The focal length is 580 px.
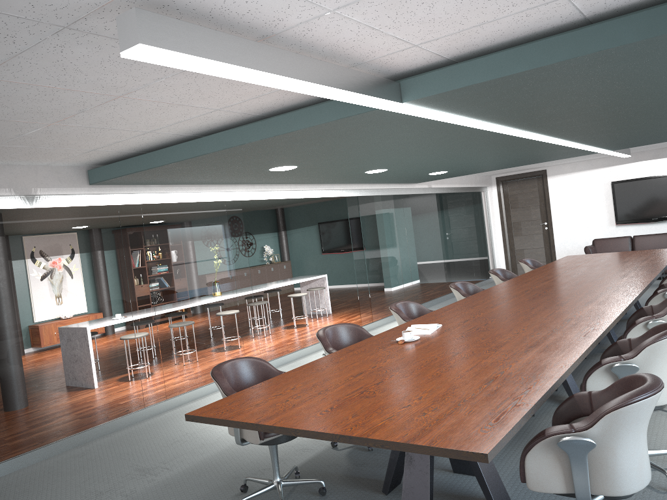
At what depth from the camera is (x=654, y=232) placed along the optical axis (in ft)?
34.4

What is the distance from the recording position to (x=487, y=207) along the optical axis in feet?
39.5

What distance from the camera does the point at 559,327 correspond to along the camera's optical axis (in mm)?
3354

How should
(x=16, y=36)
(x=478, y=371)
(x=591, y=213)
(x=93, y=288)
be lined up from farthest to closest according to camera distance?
(x=591, y=213) > (x=93, y=288) > (x=478, y=371) > (x=16, y=36)

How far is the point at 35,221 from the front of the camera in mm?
4401

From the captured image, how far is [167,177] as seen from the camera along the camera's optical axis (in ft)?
15.6

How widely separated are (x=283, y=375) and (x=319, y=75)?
4.99 ft

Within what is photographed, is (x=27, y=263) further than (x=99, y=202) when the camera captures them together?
No

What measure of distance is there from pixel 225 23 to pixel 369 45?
70 cm

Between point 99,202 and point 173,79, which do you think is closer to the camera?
point 173,79

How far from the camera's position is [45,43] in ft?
6.61

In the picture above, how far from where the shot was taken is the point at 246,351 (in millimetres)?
6104

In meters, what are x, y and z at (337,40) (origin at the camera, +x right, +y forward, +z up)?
(0.02, 2.36, 0.86)

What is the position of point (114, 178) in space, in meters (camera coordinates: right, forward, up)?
(-1.69, 4.45, 0.55)

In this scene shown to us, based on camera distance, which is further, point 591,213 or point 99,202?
point 591,213

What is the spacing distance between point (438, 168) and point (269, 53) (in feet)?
16.7

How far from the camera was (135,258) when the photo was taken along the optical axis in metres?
5.09

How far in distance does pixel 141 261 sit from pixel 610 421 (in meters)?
4.17

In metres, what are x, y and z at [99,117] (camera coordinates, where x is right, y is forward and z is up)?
(-1.27, 3.15, 0.72)

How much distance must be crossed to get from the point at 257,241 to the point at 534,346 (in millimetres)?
12250

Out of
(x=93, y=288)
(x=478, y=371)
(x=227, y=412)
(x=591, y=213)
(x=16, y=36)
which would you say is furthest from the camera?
(x=591, y=213)

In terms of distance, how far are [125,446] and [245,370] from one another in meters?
1.70

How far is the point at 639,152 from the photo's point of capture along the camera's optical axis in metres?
10.5
